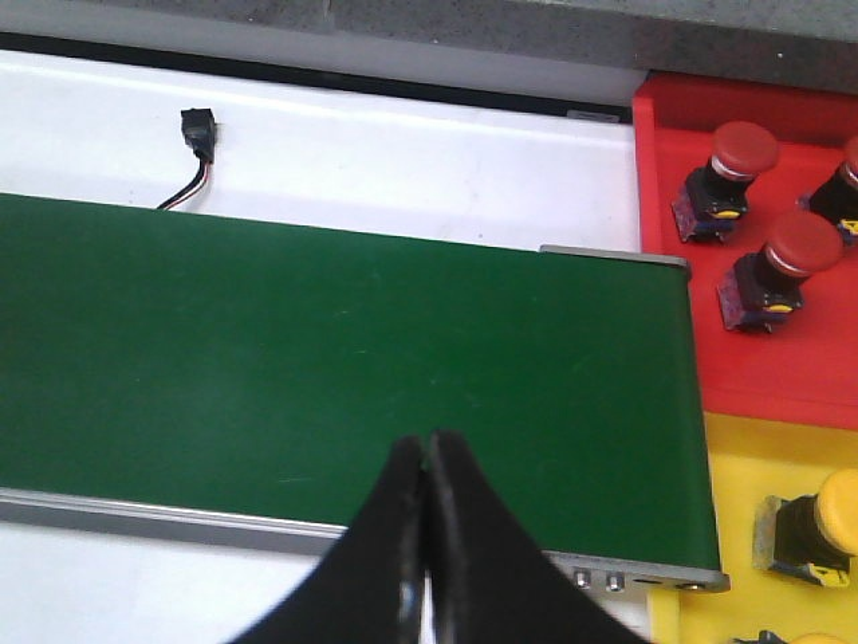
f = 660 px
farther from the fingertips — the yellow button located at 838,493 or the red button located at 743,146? The red button
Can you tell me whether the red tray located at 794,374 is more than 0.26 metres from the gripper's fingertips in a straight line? Yes
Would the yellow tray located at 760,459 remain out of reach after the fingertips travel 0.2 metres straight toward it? Yes
